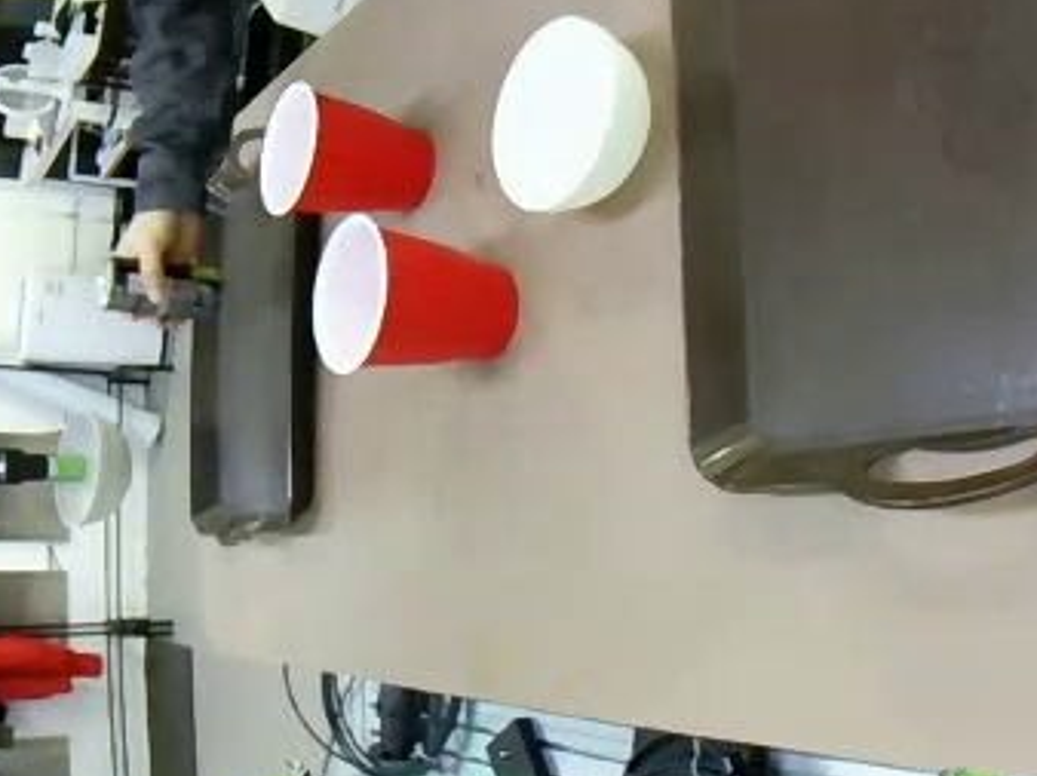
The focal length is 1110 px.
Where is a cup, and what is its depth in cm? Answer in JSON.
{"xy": [397, 302], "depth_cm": 64.0}
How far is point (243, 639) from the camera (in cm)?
108.8
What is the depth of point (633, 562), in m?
0.62
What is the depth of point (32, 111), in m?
2.67
